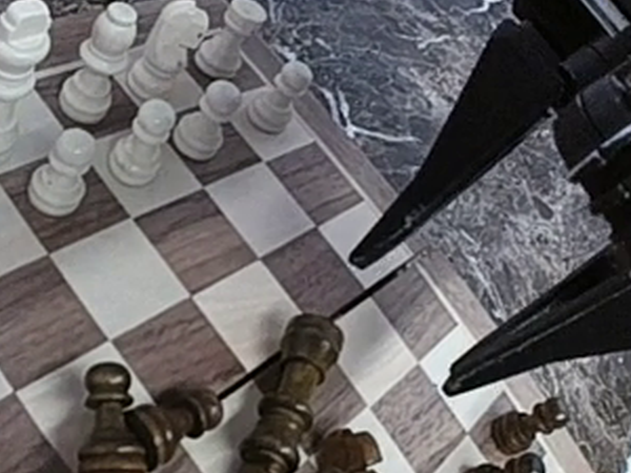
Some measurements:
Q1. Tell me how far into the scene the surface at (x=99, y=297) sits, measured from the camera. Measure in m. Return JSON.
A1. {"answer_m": 0.189}

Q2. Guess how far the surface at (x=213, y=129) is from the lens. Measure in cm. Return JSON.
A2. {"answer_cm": 23.5}

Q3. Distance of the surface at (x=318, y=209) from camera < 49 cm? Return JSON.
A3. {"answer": true}

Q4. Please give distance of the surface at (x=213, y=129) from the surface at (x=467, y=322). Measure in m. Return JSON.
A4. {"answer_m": 0.118}

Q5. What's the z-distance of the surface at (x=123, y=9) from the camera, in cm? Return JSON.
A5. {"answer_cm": 19.8}

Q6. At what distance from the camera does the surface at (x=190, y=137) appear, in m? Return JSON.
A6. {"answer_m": 0.233}

